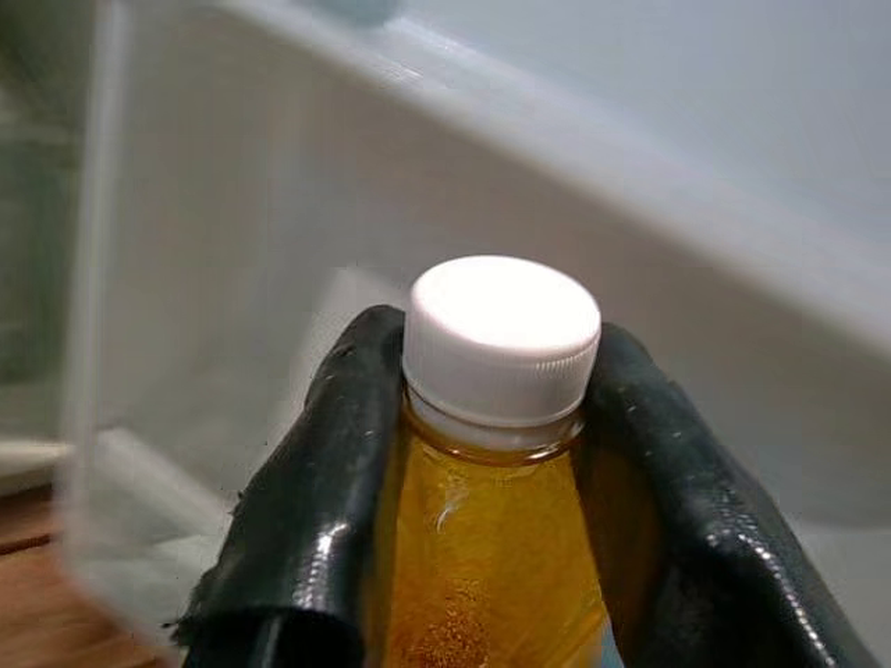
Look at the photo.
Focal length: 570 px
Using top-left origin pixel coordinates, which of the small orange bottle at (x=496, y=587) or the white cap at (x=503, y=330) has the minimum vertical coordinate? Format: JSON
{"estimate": "the white cap"}
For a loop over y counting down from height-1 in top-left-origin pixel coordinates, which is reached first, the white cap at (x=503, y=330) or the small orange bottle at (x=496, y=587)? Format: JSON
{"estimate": "the small orange bottle"}
